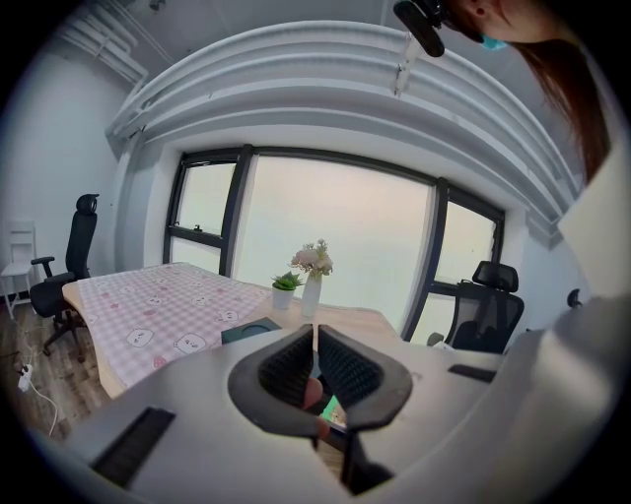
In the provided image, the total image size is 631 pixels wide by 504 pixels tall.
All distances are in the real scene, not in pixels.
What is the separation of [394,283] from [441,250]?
0.50 metres

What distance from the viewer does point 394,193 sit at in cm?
107.0

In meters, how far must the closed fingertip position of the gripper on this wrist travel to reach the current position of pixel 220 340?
0.43

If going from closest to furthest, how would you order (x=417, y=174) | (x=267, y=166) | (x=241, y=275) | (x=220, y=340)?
(x=220, y=340) → (x=417, y=174) → (x=267, y=166) → (x=241, y=275)

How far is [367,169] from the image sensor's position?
3.537ft

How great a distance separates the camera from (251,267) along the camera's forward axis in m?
1.25

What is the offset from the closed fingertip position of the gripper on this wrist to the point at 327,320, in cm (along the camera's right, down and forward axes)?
(4.7, 25.1, 51.3)

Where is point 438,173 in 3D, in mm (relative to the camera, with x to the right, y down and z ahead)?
(981, -628, 907)

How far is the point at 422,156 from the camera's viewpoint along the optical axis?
778mm

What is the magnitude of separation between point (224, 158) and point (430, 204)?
6.219ft

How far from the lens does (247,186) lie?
1185 millimetres

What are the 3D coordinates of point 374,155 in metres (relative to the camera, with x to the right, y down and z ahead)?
(0.442, -0.733, 0.961)

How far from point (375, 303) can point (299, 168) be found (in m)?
1.29

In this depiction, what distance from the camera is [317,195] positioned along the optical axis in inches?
44.85

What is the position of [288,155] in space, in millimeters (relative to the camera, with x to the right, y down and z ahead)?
(-226, -816, 1108)

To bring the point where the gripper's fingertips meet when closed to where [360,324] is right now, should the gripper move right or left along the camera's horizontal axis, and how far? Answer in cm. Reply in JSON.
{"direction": "right", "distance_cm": 19.8}

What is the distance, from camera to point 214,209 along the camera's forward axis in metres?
1.26

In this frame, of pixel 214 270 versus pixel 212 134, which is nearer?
pixel 212 134

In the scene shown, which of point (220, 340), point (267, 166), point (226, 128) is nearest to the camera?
point (220, 340)

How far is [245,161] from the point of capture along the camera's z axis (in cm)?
109.4

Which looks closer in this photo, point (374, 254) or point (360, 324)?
point (360, 324)

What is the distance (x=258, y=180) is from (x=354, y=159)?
82.1 cm

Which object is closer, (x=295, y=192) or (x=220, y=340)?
(x=220, y=340)

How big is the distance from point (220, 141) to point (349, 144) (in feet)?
3.68

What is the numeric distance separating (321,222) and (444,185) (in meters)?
1.09

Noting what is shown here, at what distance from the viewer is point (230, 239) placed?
3.814 feet

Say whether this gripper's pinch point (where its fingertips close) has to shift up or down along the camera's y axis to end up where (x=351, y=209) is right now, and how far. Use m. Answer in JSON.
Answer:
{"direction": "up", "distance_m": 0.389}
